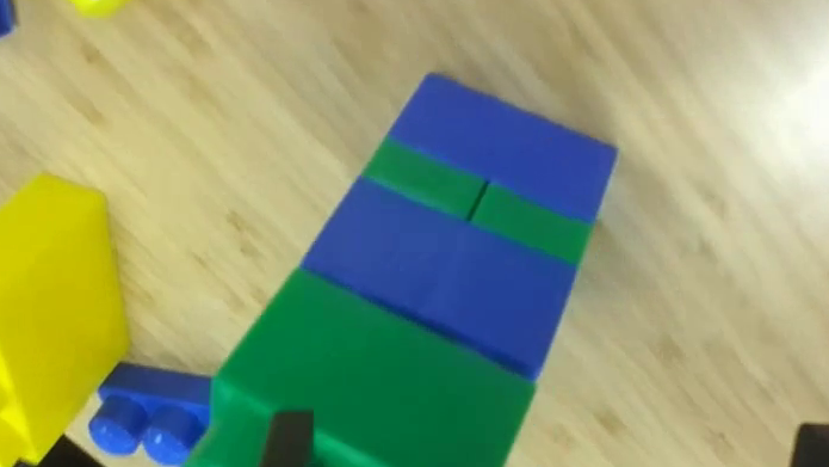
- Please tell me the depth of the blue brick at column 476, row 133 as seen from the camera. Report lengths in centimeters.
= 25.9
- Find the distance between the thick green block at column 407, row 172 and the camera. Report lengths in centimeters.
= 24.6
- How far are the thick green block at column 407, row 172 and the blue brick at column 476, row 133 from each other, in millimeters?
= 28
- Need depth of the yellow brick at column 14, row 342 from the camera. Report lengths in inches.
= 13.2
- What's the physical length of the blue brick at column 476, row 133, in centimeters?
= 6.3
